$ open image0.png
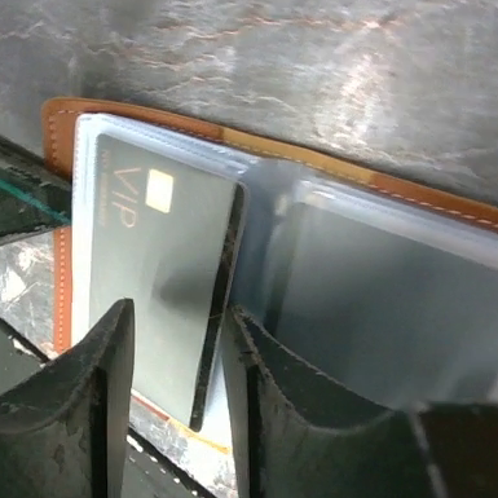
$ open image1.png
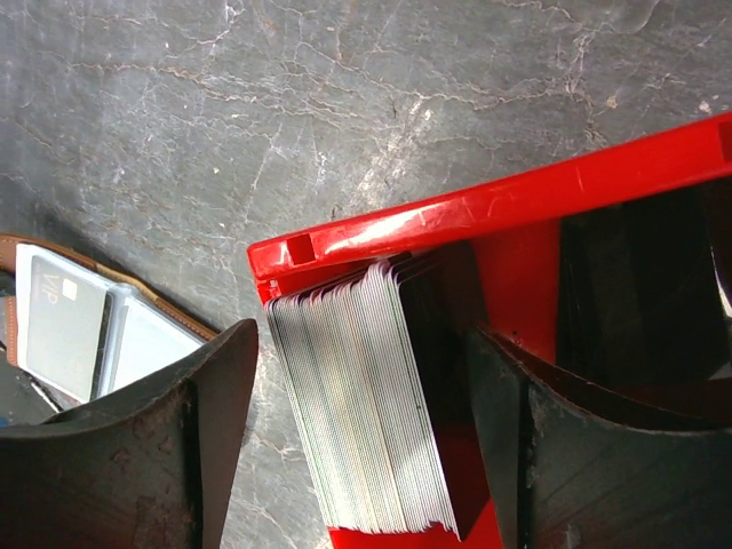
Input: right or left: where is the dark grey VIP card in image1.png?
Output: Left
